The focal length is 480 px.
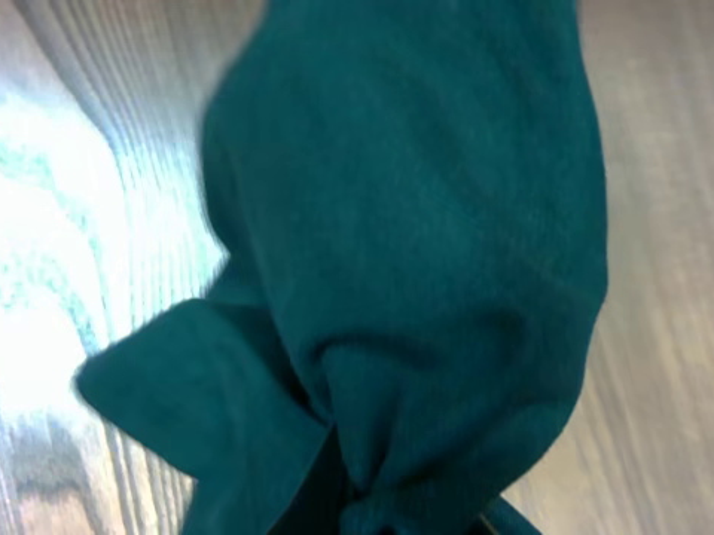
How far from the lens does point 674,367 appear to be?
35.3 centimetres

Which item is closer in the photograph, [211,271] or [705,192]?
[211,271]

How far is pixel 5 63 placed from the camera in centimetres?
33.0

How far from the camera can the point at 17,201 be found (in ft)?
1.067

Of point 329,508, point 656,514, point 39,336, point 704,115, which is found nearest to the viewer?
point 329,508

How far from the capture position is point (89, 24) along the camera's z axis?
0.336 m

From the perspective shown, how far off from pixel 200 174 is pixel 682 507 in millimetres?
429

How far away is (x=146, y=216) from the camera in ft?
1.086

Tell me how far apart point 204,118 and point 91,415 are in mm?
209

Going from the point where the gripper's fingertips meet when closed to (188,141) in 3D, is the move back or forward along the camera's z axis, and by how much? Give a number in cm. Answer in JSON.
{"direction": "forward", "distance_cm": 24.1}

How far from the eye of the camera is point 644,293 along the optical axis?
355mm

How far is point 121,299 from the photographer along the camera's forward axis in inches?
12.85

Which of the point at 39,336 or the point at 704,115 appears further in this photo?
the point at 704,115

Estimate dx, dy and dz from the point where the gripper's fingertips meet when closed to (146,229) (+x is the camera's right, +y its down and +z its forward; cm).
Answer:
(-14.5, -5.9, 23.5)

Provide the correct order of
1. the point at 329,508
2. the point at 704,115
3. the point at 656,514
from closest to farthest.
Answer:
the point at 329,508 → the point at 656,514 → the point at 704,115

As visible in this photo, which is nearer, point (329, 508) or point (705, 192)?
point (329, 508)

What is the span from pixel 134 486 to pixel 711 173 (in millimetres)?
482

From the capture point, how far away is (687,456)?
1.147 feet

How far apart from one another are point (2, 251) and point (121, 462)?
0.513 ft

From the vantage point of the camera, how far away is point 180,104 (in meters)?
0.337

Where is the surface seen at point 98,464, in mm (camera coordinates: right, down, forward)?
(-166, 127, 319)

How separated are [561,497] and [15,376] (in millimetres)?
380

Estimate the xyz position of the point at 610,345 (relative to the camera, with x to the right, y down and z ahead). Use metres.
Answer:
(0.191, 0.059, 0.351)

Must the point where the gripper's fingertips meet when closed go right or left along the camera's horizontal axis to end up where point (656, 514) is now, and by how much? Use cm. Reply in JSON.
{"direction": "right", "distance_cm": 22.0}

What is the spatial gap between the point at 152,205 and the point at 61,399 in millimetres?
137

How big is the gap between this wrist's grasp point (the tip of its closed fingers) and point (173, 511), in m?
0.287

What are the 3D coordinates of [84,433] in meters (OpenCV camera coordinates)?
(-0.175, 0.107, 0.319)
